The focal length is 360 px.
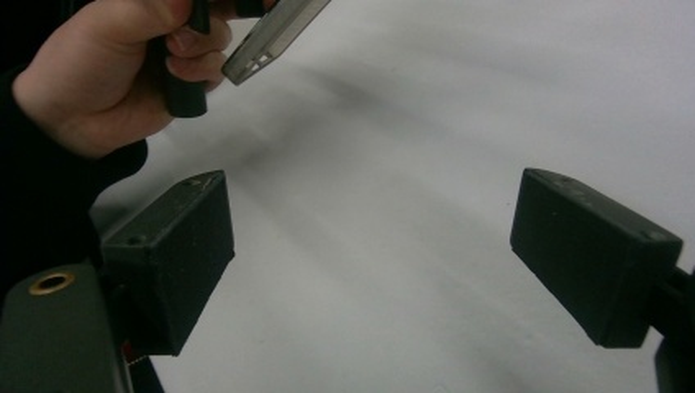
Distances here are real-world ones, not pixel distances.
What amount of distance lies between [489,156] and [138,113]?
21.7 centimetres

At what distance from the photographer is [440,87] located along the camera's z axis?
0.232 metres

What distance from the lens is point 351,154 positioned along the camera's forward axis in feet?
0.763

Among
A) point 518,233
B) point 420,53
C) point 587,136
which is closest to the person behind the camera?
point 518,233

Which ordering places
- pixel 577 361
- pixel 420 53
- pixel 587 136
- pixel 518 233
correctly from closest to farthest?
1. pixel 518 233
2. pixel 577 361
3. pixel 587 136
4. pixel 420 53

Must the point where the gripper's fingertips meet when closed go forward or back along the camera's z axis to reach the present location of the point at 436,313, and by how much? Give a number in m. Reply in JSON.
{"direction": "forward", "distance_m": 0.045}

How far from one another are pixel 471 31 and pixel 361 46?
0.089 m

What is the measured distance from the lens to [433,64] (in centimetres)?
24.6

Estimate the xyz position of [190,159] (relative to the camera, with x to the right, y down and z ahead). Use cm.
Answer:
(-13.7, -3.2, 31.3)

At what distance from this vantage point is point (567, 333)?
0.437 feet

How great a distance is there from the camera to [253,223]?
23.7 centimetres

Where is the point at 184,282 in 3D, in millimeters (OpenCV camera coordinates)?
(-34, 18, 75)

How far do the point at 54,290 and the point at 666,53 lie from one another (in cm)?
25.7

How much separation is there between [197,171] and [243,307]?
145 millimetres

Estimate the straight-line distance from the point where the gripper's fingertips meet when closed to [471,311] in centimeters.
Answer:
7.3

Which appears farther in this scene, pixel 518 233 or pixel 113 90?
pixel 113 90

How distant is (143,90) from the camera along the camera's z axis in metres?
0.229

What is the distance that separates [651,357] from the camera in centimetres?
12.0

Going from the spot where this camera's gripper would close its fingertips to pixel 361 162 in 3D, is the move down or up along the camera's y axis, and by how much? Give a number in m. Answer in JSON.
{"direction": "up", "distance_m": 0.027}

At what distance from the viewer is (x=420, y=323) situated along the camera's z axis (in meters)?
0.158

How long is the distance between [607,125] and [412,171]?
0.097m

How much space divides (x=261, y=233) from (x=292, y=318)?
64 mm

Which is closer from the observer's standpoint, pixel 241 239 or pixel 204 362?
pixel 204 362

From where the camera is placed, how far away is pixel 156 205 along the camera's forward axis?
81 mm

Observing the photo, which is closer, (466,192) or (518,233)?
(518,233)

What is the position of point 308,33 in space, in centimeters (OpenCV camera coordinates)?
(-3.7, -15.8, 34.5)

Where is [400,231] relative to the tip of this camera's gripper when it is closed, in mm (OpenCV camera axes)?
(19, 12, 74)
